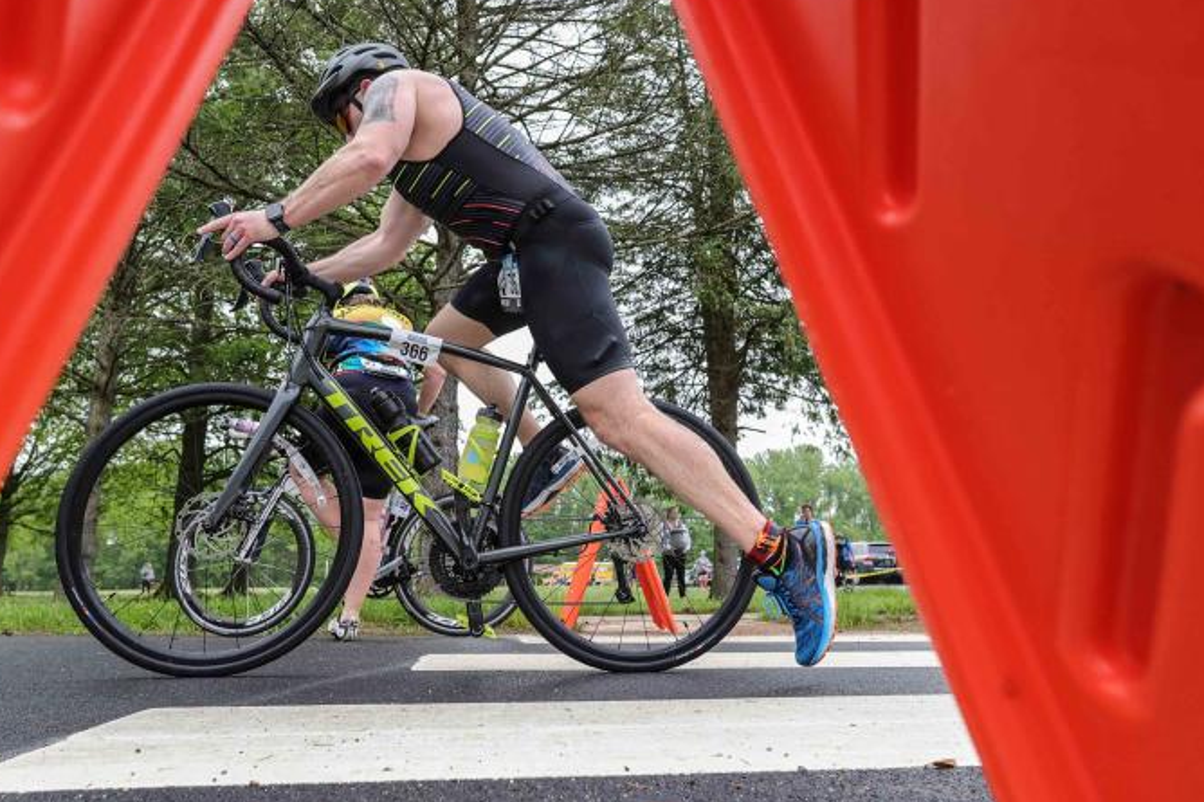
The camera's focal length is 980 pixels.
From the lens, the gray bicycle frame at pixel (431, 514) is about 2425 millimetres away.
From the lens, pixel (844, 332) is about 854 millimetres away.
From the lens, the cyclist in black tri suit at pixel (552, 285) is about 2162 millimetres away.
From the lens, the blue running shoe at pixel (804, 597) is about 2089 millimetres away.
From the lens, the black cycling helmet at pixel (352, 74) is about 2232 millimetres away.
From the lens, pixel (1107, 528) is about 755 millimetres away.
